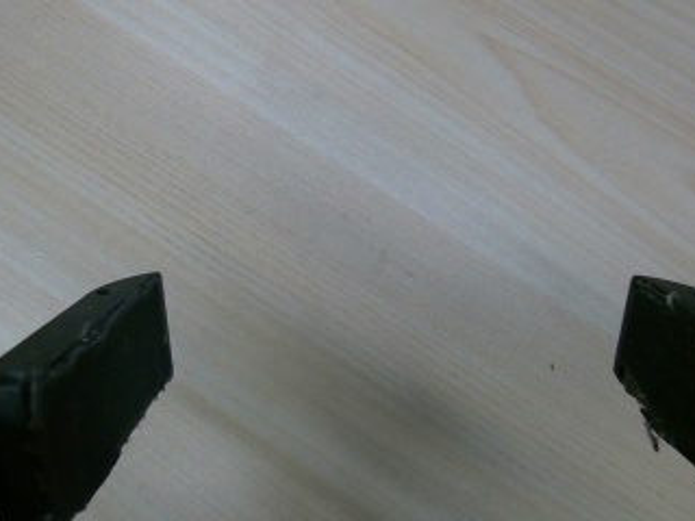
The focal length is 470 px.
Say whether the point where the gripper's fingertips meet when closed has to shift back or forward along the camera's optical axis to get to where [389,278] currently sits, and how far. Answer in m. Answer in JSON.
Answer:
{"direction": "forward", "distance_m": 0.032}

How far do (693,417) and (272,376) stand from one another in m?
0.099

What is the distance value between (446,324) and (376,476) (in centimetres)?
4.8

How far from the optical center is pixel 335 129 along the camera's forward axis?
15.4cm

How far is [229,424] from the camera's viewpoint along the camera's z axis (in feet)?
0.434

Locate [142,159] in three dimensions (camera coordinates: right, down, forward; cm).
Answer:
(-6.4, -3.1, 14.7)

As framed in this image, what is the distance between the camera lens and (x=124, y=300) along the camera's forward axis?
0.077 meters

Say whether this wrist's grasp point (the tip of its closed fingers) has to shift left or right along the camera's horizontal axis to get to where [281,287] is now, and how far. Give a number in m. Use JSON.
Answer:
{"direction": "left", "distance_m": 0.029}

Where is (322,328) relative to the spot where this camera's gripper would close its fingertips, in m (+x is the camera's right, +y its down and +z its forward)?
(-0.017, 0.014, 0.028)

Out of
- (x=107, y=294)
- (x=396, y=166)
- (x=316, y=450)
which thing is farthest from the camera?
(x=396, y=166)

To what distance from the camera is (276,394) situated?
0.443ft

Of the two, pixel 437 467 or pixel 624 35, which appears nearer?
pixel 437 467

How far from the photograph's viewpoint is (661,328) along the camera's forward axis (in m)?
0.078

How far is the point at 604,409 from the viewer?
141 millimetres

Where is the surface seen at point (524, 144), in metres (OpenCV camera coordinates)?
(0.059, -0.039, 0.158)

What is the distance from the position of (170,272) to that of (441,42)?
119mm

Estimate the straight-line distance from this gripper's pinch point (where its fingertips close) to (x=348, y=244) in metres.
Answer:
0.037

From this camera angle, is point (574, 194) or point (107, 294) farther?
point (574, 194)

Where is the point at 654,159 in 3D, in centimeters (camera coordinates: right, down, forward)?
(10.6, -3.5, 16.1)

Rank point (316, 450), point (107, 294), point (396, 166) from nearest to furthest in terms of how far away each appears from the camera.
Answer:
point (107, 294) → point (316, 450) → point (396, 166)

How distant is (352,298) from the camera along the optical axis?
5.61 inches

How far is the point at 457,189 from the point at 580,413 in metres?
0.078

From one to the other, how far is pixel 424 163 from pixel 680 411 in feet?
0.329

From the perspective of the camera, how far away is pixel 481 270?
0.484 feet

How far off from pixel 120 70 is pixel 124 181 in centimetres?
3.8

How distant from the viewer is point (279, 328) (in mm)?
139

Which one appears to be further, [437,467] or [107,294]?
[437,467]
